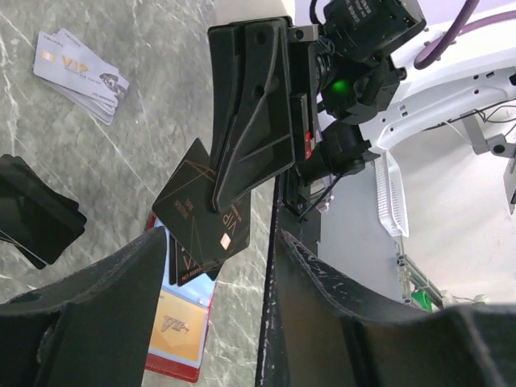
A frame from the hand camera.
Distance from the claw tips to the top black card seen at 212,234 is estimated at 7.7 cm.
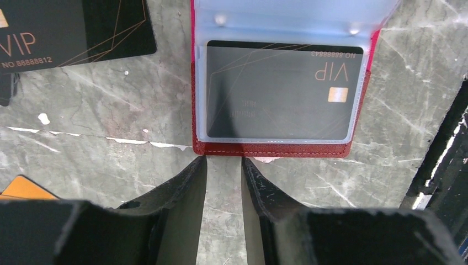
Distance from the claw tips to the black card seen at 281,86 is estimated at 5.7 cm.
